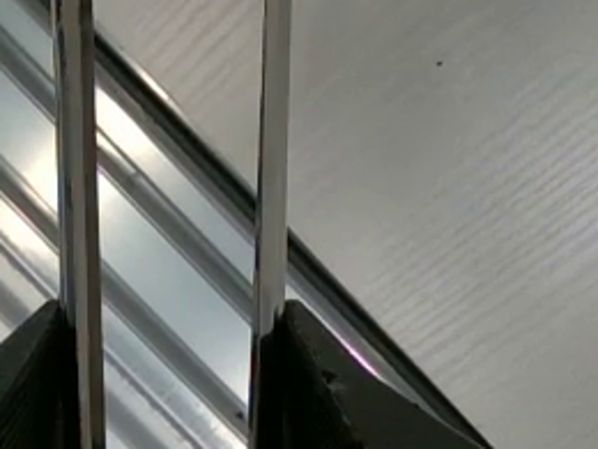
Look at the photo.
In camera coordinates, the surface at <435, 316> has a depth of 272 millimetres.
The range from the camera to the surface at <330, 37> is 249 millimetres.
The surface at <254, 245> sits 270 millimetres from the camera.
